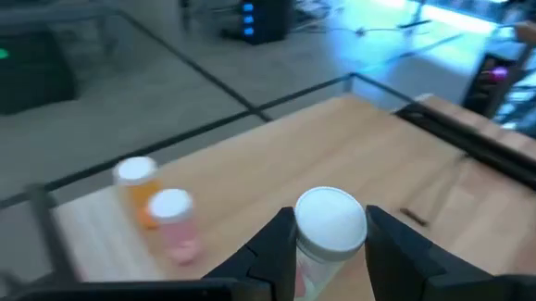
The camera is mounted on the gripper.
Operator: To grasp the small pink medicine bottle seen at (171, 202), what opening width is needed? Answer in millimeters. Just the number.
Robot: 27
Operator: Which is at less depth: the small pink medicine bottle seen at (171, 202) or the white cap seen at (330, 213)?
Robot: white cap
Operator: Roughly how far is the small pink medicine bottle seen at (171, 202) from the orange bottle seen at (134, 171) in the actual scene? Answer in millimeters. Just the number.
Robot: 48
